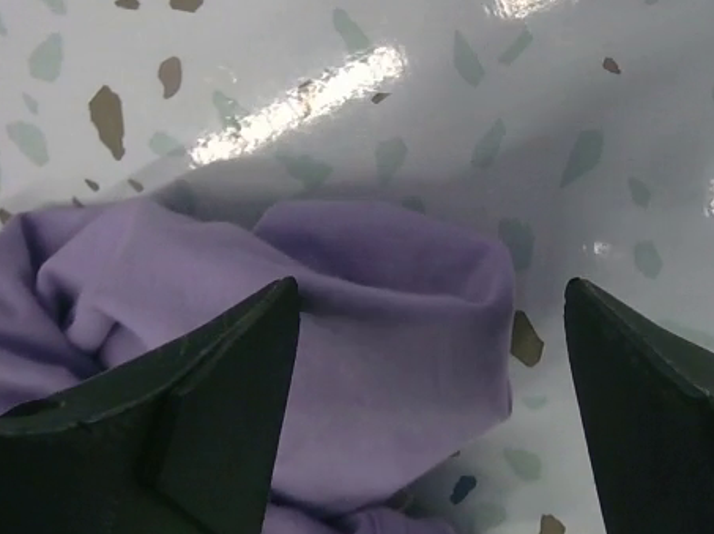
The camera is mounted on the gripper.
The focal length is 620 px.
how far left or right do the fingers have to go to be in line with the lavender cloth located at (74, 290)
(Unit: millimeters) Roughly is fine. Left: 119mm.
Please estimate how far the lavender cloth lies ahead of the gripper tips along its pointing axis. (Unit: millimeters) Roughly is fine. 31mm.
